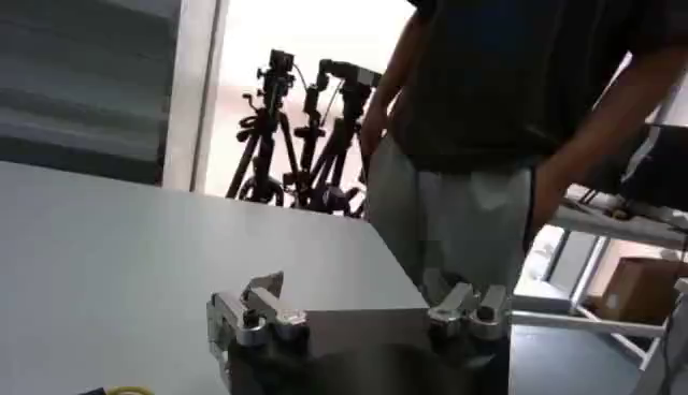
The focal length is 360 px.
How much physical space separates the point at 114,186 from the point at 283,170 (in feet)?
2.597

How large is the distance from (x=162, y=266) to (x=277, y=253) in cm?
12.6

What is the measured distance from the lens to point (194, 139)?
1.234 m

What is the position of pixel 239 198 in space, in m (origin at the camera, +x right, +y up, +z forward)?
(-0.332, 0.019, 1.082)

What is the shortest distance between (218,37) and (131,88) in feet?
1.138

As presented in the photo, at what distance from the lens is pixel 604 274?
214.4cm

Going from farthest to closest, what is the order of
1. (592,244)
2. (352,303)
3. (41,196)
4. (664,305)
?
(592,244), (664,305), (41,196), (352,303)

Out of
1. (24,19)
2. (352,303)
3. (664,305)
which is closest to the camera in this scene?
(352,303)

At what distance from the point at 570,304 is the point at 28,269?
2.532 m

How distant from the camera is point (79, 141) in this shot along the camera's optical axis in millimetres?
897

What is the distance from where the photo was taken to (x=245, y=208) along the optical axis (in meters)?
0.533

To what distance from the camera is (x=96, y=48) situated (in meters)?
1.144

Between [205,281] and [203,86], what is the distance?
3.612 feet

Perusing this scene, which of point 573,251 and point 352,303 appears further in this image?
point 573,251

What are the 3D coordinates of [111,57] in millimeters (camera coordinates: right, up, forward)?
(-781, 484, 1160)

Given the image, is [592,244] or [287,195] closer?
[287,195]

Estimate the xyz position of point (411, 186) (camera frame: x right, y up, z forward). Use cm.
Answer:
(12.7, 3.7, 72.3)

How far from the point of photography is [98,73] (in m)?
1.167

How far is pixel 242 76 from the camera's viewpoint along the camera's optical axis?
4.551 ft

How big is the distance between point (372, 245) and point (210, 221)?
0.225 m

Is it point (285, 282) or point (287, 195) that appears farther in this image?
point (287, 195)

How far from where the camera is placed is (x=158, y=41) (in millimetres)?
1176

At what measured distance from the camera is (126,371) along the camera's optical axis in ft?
0.726
